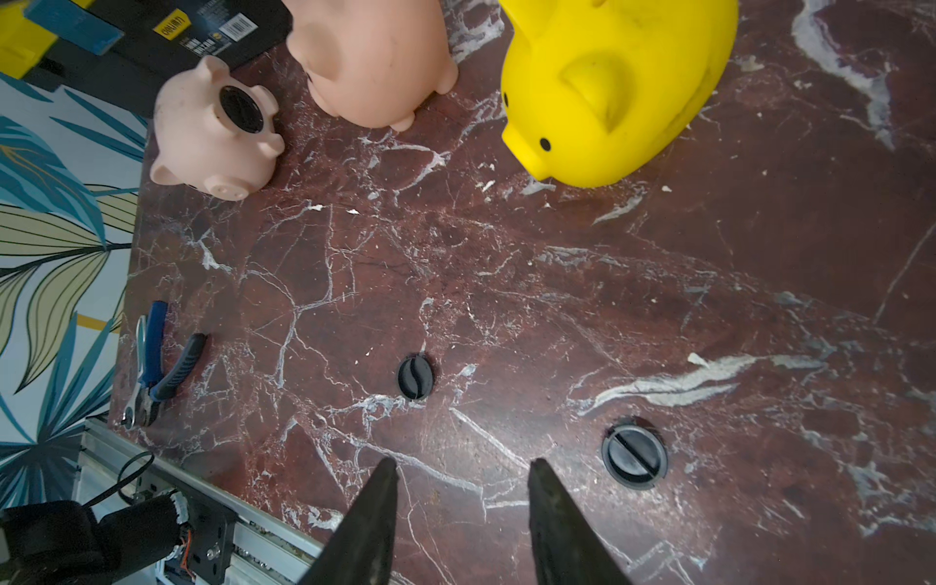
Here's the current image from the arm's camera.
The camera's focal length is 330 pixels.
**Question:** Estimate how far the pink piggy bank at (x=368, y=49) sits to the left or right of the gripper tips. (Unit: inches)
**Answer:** I'd say 2.5in to the left.

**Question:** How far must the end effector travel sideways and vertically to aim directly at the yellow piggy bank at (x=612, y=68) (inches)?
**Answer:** Correction is 2.4in to the right and 4.1in up.

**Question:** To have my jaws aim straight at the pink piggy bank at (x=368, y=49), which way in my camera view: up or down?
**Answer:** Camera frame says up.

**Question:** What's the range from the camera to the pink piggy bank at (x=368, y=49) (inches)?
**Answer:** 8.7in, roughly.

